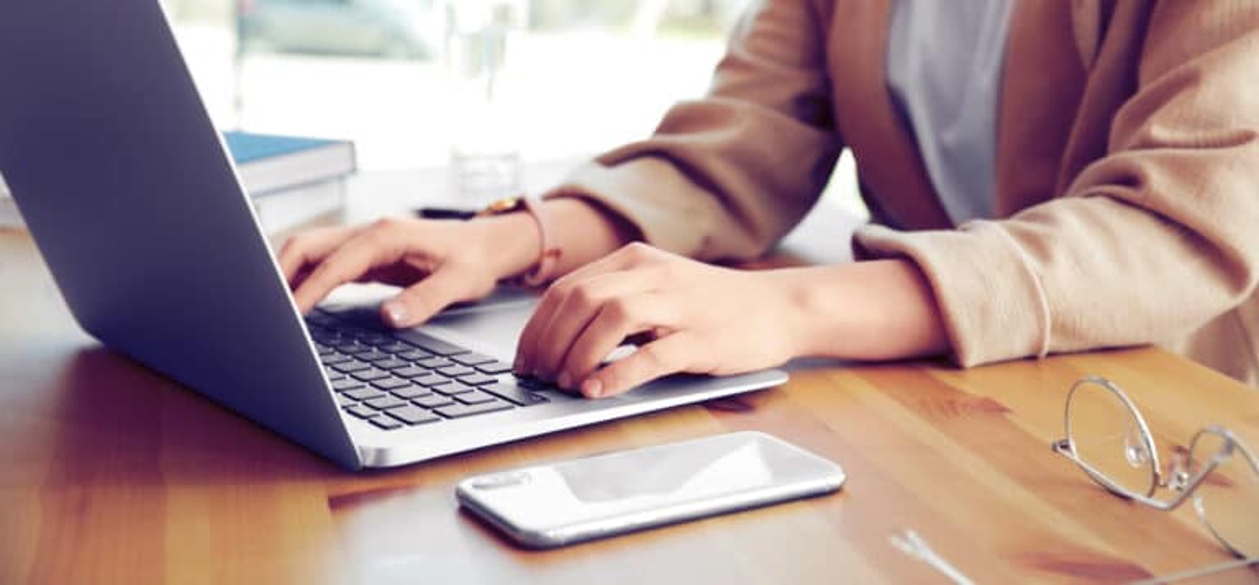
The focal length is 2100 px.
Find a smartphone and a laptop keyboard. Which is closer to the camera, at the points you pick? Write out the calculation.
Smartphone: pixel (646, 489), depth ≈ 76.7 cm
Laptop keyboard: pixel (412, 374), depth ≈ 88.6 cm
Comparison: 76.7 < 88.6
Closer: smartphone
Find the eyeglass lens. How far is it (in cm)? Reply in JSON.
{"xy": [1110, 438], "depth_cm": 81.7}
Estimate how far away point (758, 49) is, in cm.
132.3
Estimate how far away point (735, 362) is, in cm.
89.7
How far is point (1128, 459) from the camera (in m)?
0.802
